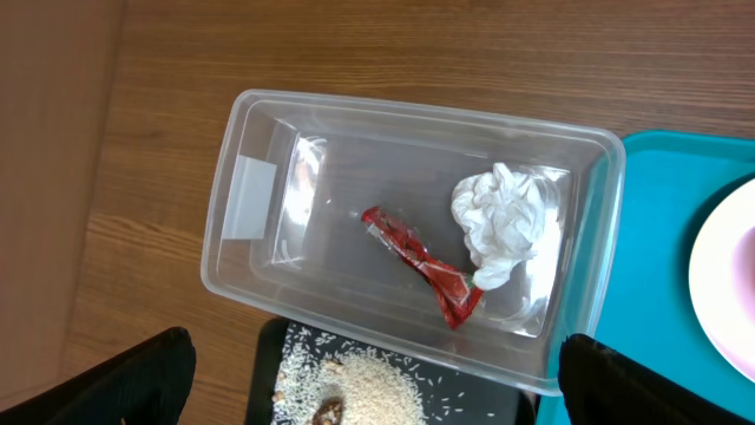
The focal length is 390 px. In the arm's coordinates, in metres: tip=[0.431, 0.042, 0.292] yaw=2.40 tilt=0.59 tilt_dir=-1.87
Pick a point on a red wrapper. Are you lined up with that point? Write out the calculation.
Red wrapper: pixel (457, 294)
Going straight down, the gripper lands at: (457, 271)
Offset right in the picture ≈ -0.001 m
Offset up in the picture ≈ -0.021 m
Picture right, in the arm's axes = (cos(yaw), sin(yaw)) = (cos(2.40), sin(2.40)) = (-0.737, 0.675)
Picture up, in the arm's axes = (-sin(yaw), cos(yaw)) = (-0.675, -0.737)
Move = offset right * picture right + offset up * picture up = -0.001 * (-0.737, 0.675) + (-0.021) * (-0.675, -0.737) = (0.015, 0.015) m
New position = tip + move = (0.431, 0.042) + (0.015, 0.015) = (0.446, 0.057) m
Length of the move = sqrt(0.015^2 + 0.015^2) = 0.021 m
Lined up (within 0.02 m)? 0.021 >= 0.02, so no
